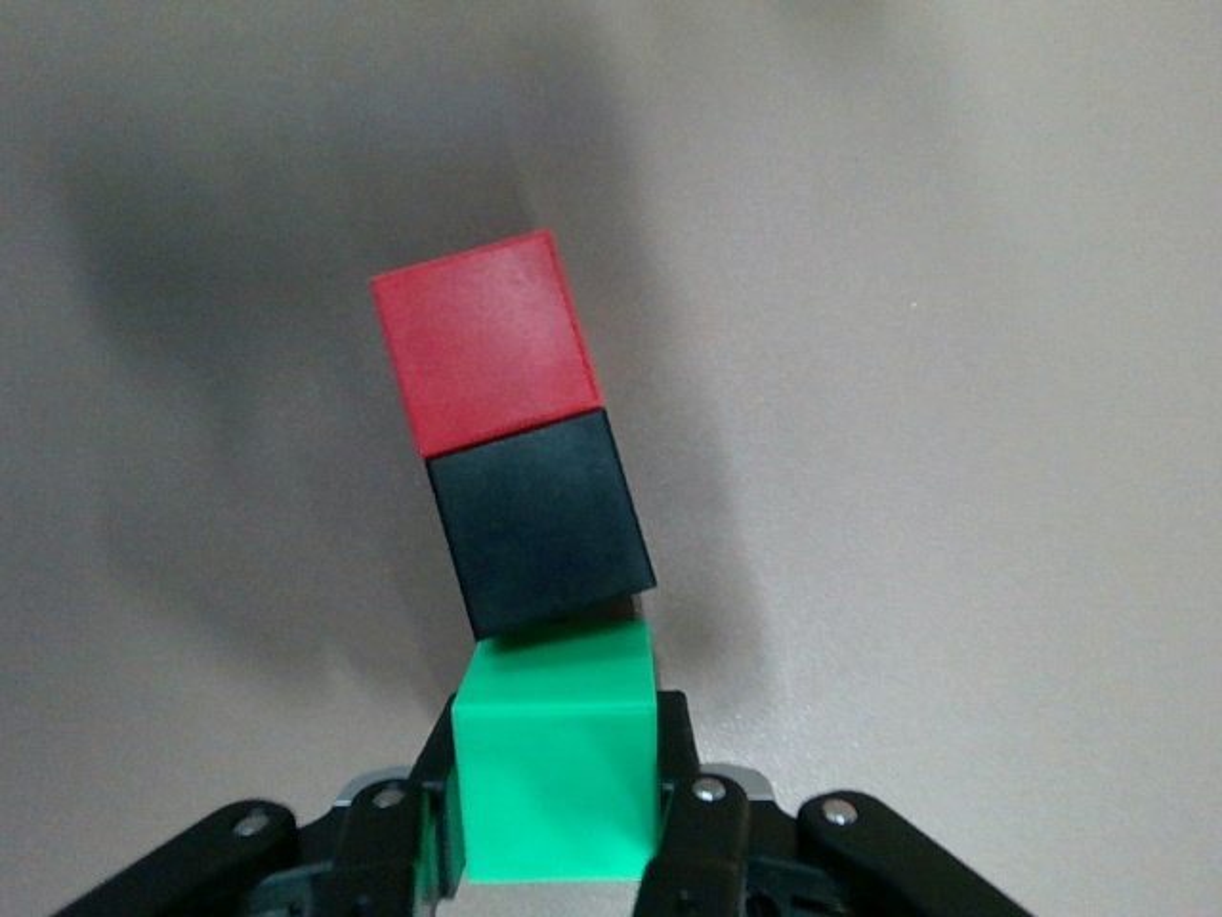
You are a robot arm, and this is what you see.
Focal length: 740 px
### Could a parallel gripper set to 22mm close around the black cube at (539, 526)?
no

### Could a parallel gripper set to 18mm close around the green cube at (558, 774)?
no

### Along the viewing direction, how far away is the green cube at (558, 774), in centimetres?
about 11.6cm

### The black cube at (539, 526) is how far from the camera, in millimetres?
about 127mm

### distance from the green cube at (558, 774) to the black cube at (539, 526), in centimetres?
about 4.0cm

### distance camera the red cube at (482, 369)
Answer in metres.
about 0.129m

